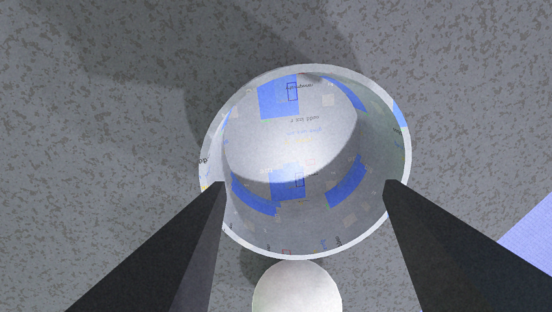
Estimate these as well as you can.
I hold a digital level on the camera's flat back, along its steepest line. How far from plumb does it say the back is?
Approx. 68 degrees.
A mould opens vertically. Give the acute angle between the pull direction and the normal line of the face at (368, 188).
Approx. 85 degrees.
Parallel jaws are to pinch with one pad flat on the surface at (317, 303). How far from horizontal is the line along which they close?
Approx. 40 degrees.
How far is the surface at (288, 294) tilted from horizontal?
Approx. 64 degrees.
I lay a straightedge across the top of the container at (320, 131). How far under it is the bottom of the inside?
Approx. 5.1 cm.
